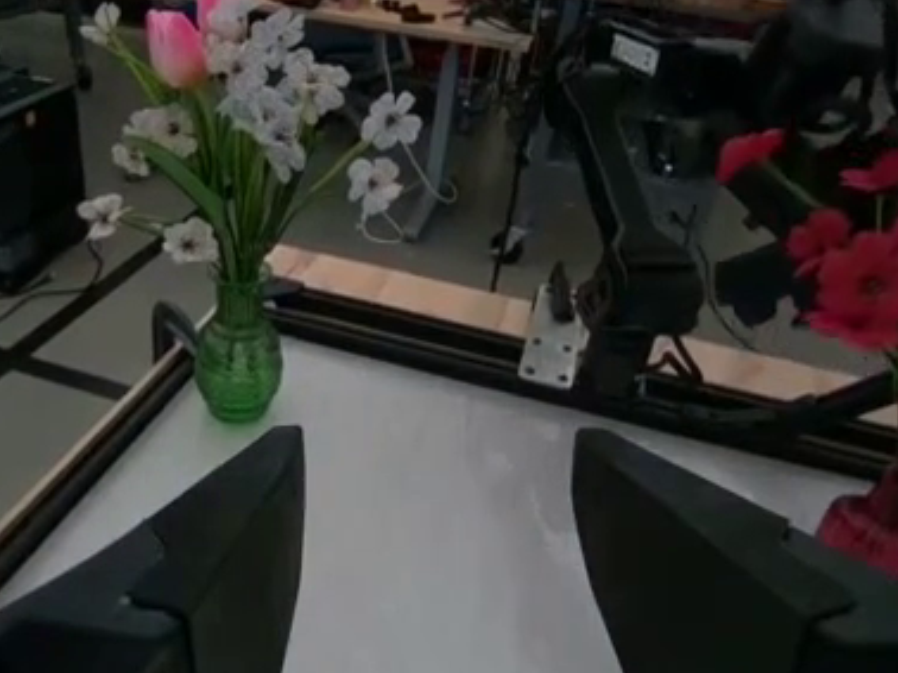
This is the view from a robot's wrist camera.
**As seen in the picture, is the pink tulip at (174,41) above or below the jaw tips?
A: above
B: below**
A

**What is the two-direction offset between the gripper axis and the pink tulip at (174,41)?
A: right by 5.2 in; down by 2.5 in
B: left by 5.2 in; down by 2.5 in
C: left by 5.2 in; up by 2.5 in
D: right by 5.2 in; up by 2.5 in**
C

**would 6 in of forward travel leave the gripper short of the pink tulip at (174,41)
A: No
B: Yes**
B

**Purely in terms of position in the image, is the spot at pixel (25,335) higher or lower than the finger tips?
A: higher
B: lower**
A

